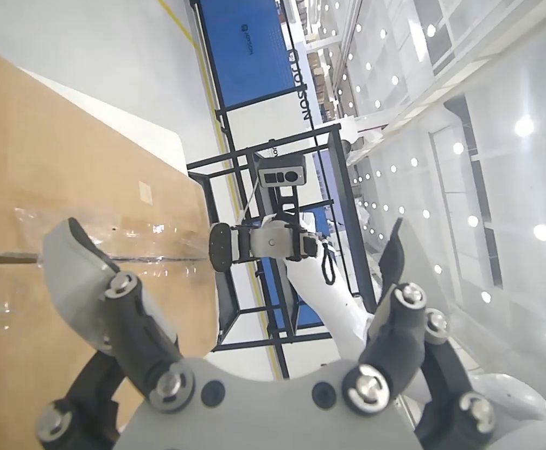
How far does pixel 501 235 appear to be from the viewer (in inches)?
153.96

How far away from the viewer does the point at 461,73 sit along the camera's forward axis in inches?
137.96

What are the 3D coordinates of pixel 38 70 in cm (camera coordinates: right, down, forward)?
(-93.9, -61.8, 93.3)

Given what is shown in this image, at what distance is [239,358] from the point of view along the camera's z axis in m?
2.291

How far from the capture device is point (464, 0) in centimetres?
319.0

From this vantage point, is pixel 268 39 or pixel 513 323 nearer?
pixel 268 39

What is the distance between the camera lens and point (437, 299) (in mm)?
87

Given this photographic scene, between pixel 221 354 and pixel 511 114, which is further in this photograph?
pixel 511 114

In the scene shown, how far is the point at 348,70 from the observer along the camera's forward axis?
5.016m

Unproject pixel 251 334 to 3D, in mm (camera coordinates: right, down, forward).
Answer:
(-221, 1131, 2719)

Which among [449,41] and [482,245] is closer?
[449,41]

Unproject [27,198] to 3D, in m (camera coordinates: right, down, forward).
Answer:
(-0.136, -0.014, 0.135)

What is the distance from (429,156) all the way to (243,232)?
5238mm

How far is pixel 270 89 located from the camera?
9.744 feet

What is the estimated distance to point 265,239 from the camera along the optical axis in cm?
34.0

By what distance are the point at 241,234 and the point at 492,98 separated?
197.51 inches

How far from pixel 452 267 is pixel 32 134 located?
5.440 meters

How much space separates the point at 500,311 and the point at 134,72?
225.39 inches

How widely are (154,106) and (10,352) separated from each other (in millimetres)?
2013

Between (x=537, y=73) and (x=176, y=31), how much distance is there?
4431mm

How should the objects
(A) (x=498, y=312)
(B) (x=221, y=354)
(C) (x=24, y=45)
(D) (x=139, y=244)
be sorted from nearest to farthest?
(D) (x=139, y=244) < (C) (x=24, y=45) < (B) (x=221, y=354) < (A) (x=498, y=312)

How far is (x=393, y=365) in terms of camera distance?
66 millimetres

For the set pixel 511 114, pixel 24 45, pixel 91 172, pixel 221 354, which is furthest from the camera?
pixel 511 114
